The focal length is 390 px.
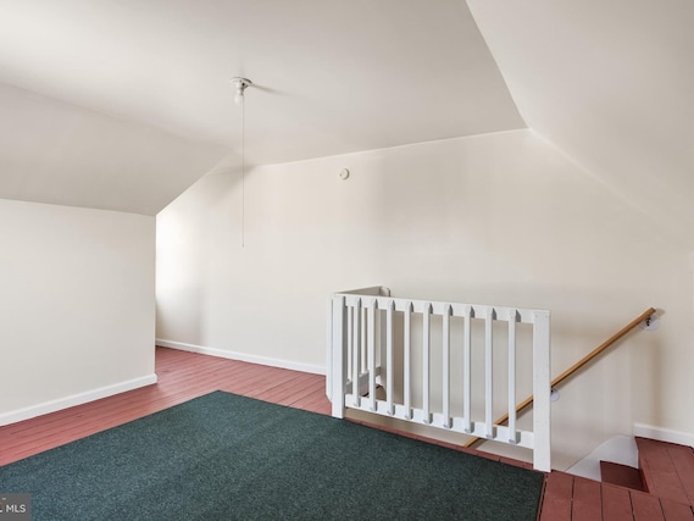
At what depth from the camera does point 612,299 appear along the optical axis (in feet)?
9.79

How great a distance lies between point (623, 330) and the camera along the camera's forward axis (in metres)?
2.88

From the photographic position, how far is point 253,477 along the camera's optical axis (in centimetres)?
218

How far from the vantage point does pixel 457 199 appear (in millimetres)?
3519

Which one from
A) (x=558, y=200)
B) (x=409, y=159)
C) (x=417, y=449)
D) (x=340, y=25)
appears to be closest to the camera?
(x=340, y=25)

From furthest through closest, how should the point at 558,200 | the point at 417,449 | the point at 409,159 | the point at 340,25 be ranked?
the point at 409,159
the point at 558,200
the point at 417,449
the point at 340,25

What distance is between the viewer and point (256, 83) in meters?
2.40

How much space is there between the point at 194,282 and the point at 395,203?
296 cm

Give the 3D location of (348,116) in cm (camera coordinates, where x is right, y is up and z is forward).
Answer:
(1, 110, 297)

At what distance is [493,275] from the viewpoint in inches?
133

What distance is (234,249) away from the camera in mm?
4783

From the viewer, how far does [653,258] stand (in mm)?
2871

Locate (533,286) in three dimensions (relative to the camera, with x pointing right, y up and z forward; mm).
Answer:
(1530, -210, 3223)

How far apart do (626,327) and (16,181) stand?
464 centimetres

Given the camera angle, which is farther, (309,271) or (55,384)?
(309,271)

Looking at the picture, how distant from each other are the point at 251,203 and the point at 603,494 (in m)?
4.09

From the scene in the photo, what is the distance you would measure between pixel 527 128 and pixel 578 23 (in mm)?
2398

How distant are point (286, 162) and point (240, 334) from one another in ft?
7.04

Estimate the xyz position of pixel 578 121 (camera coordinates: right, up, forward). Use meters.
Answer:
(1.13, 0.68, 1.93)

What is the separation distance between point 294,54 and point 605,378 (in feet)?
10.3

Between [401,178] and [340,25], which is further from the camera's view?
[401,178]

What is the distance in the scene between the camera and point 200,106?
275cm

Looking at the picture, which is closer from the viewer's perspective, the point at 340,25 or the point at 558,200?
the point at 340,25
